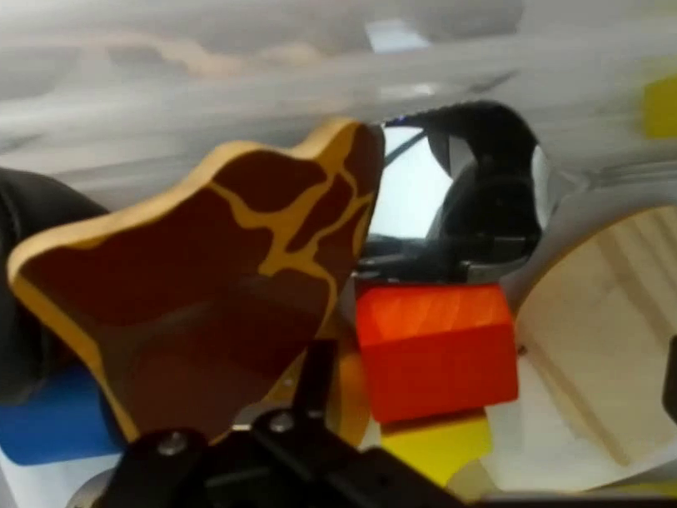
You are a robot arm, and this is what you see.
[request] Straight-line distance, the orange block seen at column 437, row 364 to the brown steak-shaped toy seen at column 213, row 305, in mm? Answer in a sentence.
[reply] The direct distance between the orange block seen at column 437, row 364 and the brown steak-shaped toy seen at column 213, row 305 works out to 62 millimetres.
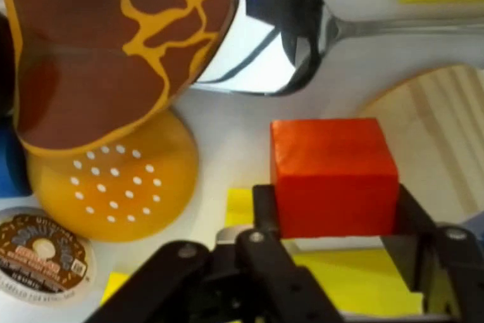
[request] Straight-line distance, the orange block seen at column 335, row 180 to the spoon seen at column 471, row 28, in mm? Answer in a sentence.
[reply] The direct distance between the orange block seen at column 335, row 180 and the spoon seen at column 471, row 28 works out to 94 millimetres.
